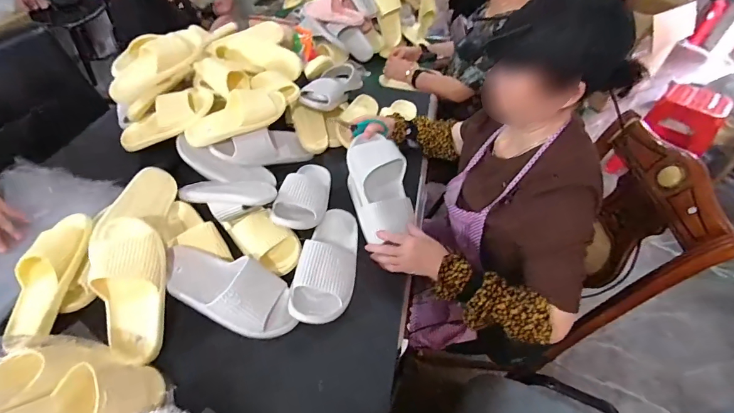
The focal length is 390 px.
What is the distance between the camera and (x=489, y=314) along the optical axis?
2.372 feet

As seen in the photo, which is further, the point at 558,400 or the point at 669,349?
the point at 669,349

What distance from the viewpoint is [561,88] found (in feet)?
2.145

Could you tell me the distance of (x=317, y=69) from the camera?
1136 millimetres

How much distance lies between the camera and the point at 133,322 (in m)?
0.602

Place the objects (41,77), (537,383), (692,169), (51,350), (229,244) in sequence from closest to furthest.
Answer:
1. (51,350)
2. (229,244)
3. (692,169)
4. (537,383)
5. (41,77)

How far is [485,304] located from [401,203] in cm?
26.6

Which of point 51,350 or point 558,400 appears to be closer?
point 51,350

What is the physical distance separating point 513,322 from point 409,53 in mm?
1208

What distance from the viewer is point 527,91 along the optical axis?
2.260 ft

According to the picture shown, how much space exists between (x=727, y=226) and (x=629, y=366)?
0.998m

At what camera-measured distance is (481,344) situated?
39.17 inches

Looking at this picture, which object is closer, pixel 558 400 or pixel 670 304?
pixel 558 400

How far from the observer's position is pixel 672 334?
1.730 meters

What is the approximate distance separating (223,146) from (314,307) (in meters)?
0.451

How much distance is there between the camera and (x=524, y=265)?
0.767 m

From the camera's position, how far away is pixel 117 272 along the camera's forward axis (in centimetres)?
60.6

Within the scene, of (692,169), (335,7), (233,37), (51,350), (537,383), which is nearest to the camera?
(51,350)

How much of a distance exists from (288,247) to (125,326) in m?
0.314

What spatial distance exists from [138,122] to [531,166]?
87.6 cm

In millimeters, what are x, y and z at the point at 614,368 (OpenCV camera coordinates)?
(949, 627, 1555)

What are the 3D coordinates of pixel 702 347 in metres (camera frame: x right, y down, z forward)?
(1.363, 0.576, 1.673)

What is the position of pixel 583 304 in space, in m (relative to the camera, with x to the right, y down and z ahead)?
(0.508, 0.232, 0.948)
